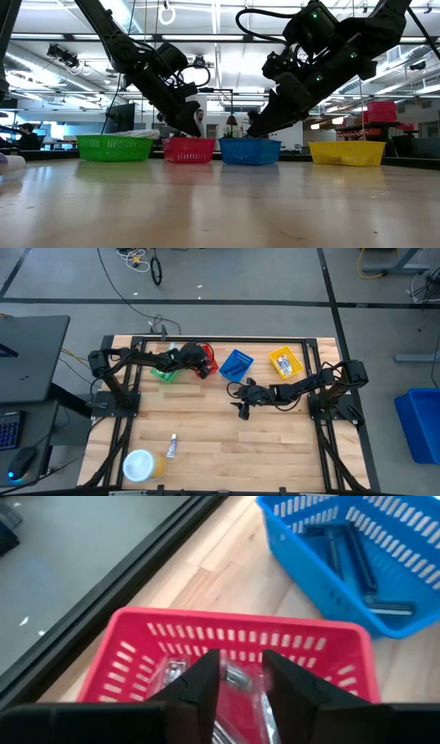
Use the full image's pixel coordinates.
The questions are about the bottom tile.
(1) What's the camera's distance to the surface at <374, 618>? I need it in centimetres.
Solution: 12.2 cm
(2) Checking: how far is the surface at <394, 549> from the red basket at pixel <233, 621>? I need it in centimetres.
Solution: 17.5 cm
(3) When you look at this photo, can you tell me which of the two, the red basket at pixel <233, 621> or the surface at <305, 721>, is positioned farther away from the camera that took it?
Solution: The red basket at pixel <233, 621>
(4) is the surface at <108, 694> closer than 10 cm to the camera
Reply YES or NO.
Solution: NO
